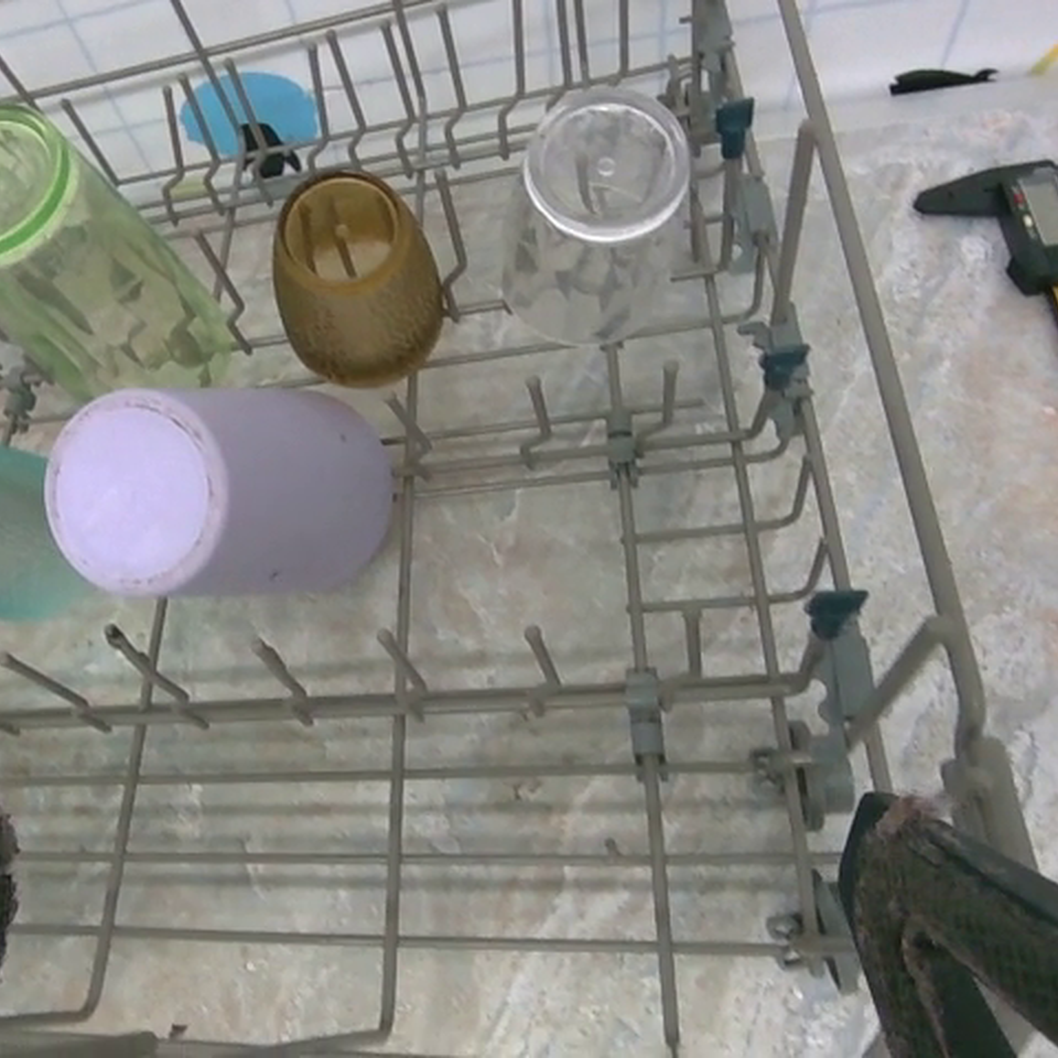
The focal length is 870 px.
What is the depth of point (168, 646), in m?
0.401
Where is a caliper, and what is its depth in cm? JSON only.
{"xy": [1028, 210], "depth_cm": 37.4}
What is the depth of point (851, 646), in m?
0.231
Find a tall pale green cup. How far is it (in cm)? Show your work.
Pixel: (58, 230)
Endpoints: (1, 330), (130, 206)
Span in the image = sqrt((130 - 1)^2 + (330 - 206)^2) = 179 px
Actual span ≈ 6.7 cm
Depth = focal length * actual span / span in the image = 870 * 6.7 / 179 = 32.6 cm
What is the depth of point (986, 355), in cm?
36.3
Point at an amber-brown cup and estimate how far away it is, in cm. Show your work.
Pixel: (353, 276)
Endpoints: (314, 174), (393, 382)
Span in the image = sqrt((393 - 314)^2 + (382 - 174)^2) = 222 px
Actual span ≈ 9.2 cm
Depth = focal length * actual span / span in the image = 870 * 9.2 / 222 = 36.1 cm
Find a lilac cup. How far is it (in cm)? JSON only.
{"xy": [223, 488], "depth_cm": 24.3}
